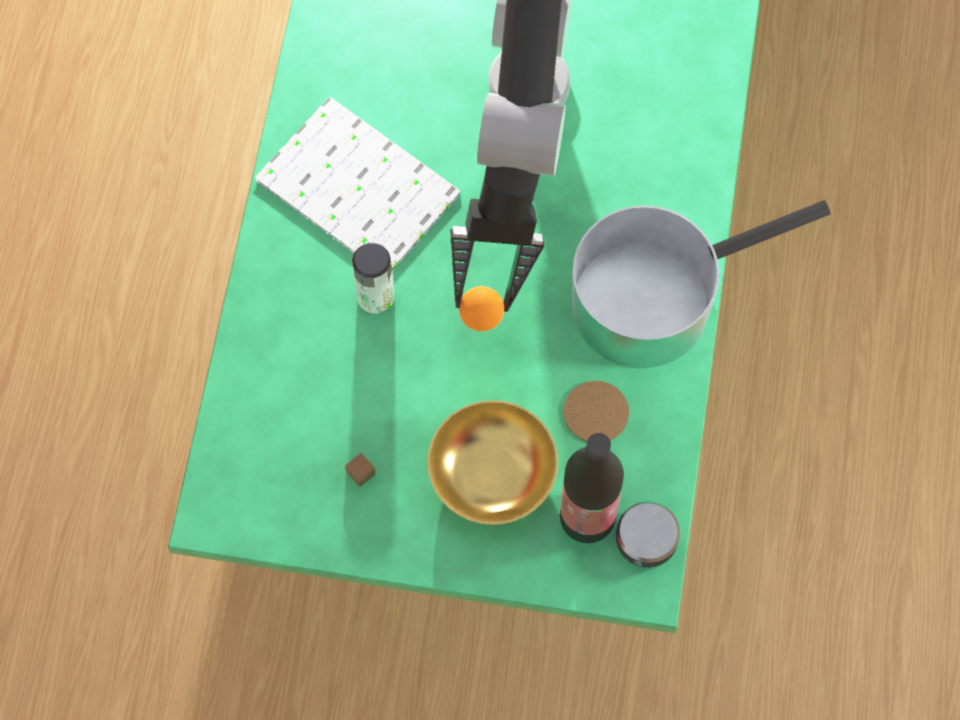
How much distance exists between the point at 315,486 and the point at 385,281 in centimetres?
29.7

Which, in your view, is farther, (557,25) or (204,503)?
(204,503)

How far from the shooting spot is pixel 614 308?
115.36 inches

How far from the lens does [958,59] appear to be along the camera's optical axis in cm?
383.1

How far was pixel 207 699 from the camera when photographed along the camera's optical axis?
3.399m

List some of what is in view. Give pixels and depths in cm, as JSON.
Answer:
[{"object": "can", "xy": [647, 534], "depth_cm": 277.7}]

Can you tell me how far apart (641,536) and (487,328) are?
0.347 metres

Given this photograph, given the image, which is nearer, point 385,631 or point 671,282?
point 671,282

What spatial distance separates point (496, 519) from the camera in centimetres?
279.4

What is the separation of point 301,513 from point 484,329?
0.356 metres

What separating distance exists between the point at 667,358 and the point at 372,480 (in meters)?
0.443

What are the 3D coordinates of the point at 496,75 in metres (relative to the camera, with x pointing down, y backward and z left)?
(-0.416, -3.032, -0.024)

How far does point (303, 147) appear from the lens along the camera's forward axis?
3016 millimetres

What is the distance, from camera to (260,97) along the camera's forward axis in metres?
3.805

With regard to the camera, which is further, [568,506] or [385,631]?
[385,631]

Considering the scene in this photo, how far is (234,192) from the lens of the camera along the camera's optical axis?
3.735 meters

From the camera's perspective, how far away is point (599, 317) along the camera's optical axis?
292.5 centimetres

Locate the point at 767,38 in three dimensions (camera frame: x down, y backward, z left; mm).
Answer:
(-597, -3848, -534)
